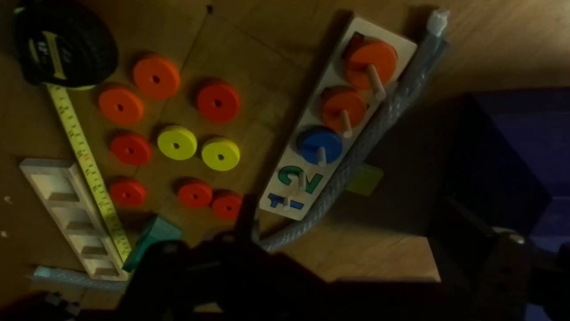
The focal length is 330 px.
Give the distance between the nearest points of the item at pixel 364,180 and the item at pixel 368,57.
2 centimetres
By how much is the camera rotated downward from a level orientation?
50 deg
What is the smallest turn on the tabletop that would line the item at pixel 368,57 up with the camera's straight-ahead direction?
18 deg
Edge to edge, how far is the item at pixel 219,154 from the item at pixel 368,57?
4 centimetres
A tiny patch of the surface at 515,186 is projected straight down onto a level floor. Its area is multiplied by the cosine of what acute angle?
88 deg
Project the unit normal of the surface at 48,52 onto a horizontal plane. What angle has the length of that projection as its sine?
5 deg
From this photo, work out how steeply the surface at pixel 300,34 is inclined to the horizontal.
0 deg
